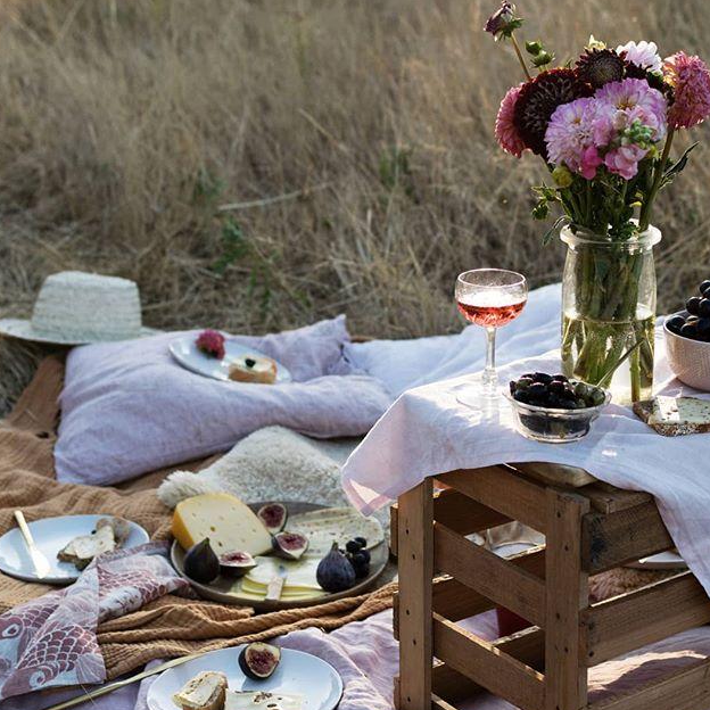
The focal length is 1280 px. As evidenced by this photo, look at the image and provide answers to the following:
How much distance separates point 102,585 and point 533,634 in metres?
1.13

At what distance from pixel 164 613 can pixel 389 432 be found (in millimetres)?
928

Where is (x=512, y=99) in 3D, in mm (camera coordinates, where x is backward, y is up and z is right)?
(-2370, 474, 292)

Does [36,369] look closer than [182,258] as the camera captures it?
Yes

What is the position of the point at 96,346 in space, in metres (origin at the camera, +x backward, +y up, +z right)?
(-4.79, 0.03, -0.97)

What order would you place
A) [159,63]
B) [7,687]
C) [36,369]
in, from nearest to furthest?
[7,687] < [36,369] < [159,63]

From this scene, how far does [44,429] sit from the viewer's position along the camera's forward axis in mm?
4571

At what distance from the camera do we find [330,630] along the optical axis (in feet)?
10.3

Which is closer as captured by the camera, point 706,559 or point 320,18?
point 706,559

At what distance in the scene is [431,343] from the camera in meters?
4.73

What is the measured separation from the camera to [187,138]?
634 cm

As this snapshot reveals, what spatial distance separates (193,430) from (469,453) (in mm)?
1968

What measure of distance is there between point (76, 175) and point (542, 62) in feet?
15.3

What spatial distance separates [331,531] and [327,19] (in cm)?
456

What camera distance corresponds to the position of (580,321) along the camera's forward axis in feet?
8.03

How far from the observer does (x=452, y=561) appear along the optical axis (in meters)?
2.54

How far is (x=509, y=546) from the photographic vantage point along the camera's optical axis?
126 inches

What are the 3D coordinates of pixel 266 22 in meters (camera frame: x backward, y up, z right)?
(-7.51, 1.96, -0.52)

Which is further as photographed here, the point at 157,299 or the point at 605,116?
the point at 157,299

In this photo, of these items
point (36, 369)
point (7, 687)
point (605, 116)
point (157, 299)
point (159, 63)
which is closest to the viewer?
point (605, 116)

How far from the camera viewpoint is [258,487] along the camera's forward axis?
12.9ft

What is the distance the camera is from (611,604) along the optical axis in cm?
230

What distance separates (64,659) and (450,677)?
0.86m
